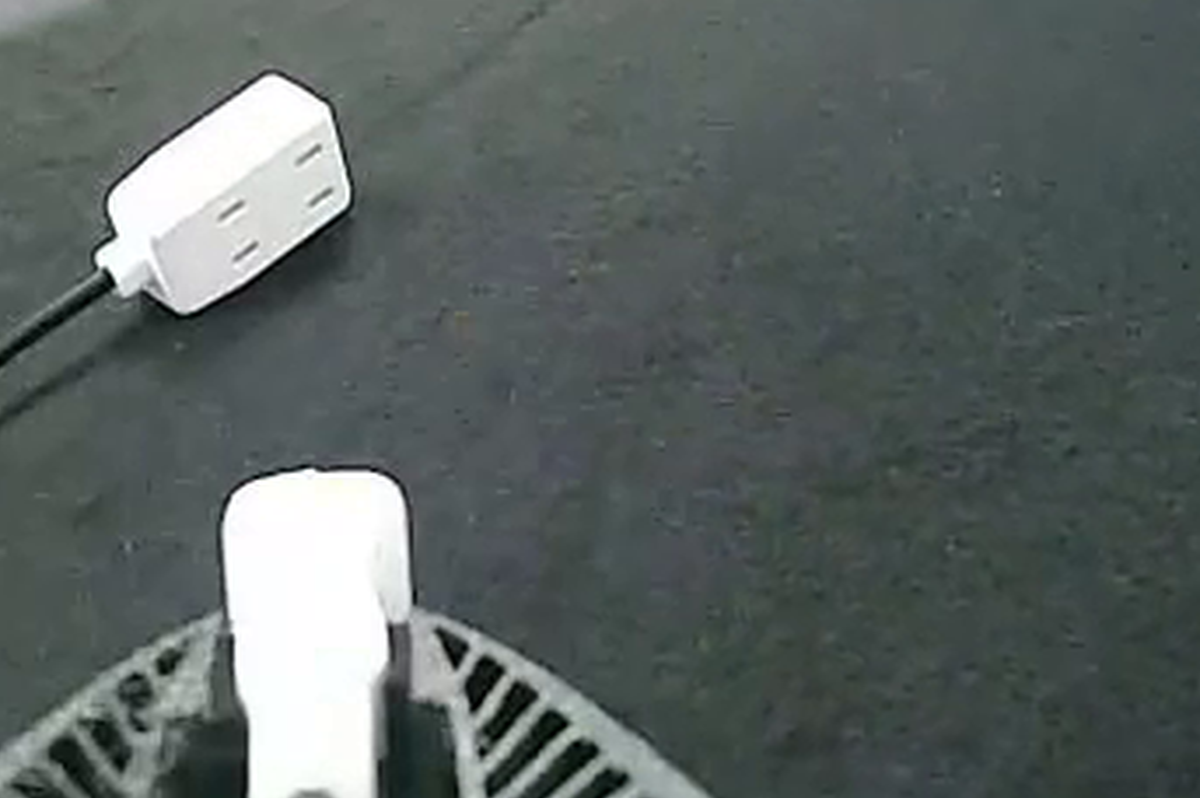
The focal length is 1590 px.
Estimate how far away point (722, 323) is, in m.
0.315
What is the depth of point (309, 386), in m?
0.318
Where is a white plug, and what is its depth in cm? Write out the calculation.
Position in the image: (253, 180)
Edge pixels: (114, 279), (335, 120)
Span in the image = √((335 − 114)² + (279 − 120)²) = 272 px
True span ≈ 5.8 cm
Depth = focal length × true span ÷ span in the image = 1590 × 5.8 ÷ 272 = 33.9 cm
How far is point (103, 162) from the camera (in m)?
0.384
